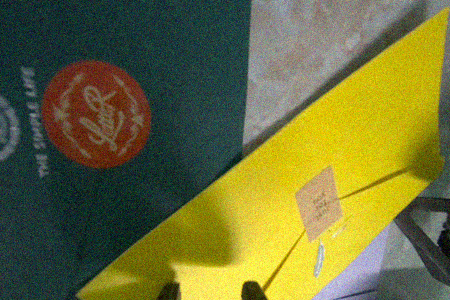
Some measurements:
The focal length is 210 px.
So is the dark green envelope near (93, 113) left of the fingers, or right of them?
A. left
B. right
A
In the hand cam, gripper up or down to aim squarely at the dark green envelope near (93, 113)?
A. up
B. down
A
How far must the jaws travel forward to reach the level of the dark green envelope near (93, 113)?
0.5 centimetres
